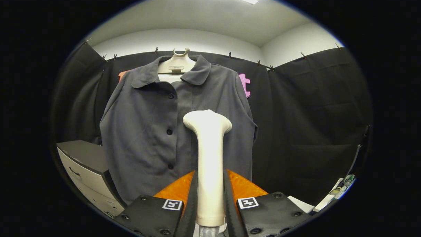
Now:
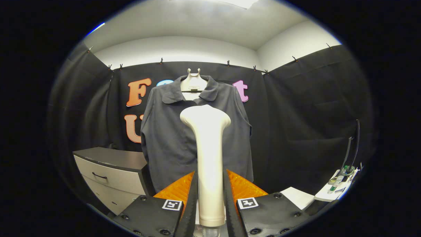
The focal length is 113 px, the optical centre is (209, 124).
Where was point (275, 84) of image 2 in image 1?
[281, 81]
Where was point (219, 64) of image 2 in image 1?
[219, 55]
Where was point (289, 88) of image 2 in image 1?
[297, 86]
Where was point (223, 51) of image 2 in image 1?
[225, 44]
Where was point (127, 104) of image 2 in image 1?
hidden
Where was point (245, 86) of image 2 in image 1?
[247, 80]
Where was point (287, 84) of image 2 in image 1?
[294, 81]
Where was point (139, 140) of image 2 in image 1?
hidden
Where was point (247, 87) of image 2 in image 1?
[250, 81]
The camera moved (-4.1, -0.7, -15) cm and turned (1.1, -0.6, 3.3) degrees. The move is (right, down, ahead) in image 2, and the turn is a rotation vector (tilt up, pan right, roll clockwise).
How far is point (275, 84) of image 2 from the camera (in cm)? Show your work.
In image 1: (281, 81)
Lens distortion: too large to triangulate
Depth by eye ≈ 111.7 cm
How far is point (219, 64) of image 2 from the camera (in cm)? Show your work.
In image 1: (219, 55)
Lens distortion: too large to triangulate
Depth by eye ≈ 110.9 cm
